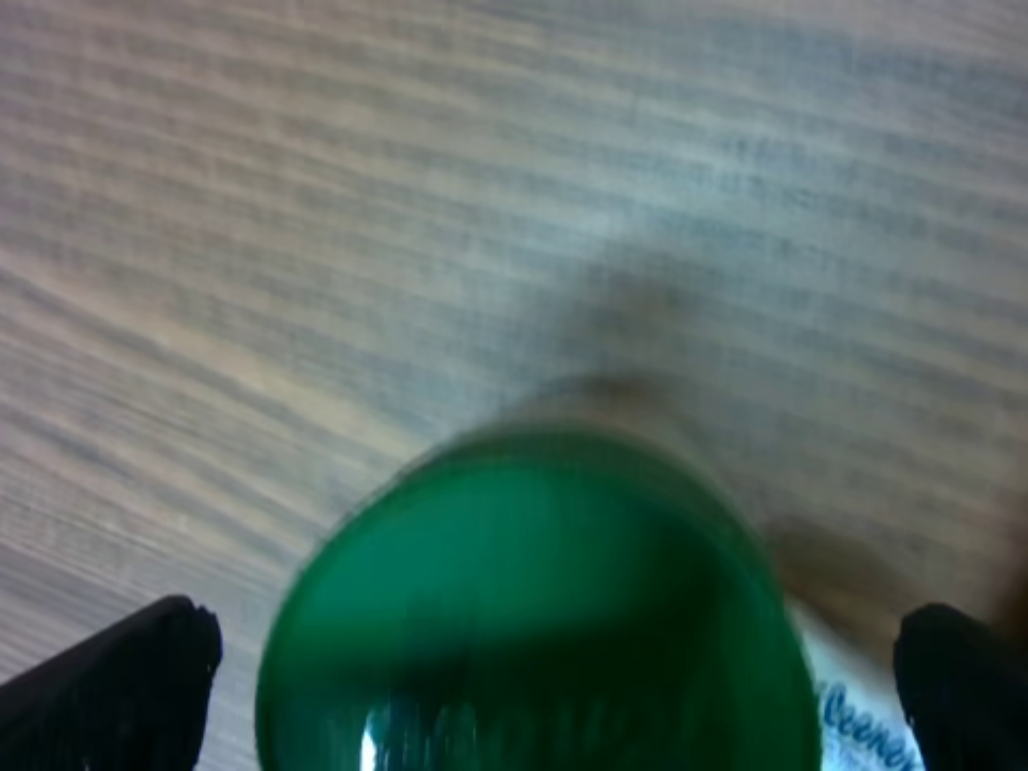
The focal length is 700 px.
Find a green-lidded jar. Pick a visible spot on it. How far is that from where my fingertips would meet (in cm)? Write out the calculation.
Where the fingertips would meet: at (570, 638), depth ≈ 9.5 cm
Green-lidded jar: at (532, 624), depth ≈ 7.8 cm
Ahead = object depth − fingertip depth = 7.8 − 9.5 = -1.7 cm
Right of the fingertips ≈ -0.4 cm
Down from the fingertips ≈ -0.8 cm
Distance = √(ahead² + right² + down²) = √((-1.7)² + (-0.4)² + (-0.8)²) = 1.9 cm
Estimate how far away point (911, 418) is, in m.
0.155
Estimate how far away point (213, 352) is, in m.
0.167
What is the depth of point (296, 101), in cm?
16.0
